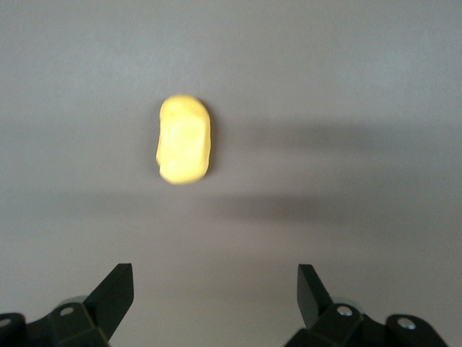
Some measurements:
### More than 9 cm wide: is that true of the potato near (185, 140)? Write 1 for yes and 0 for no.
0

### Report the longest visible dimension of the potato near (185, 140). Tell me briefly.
9.0 cm or so.

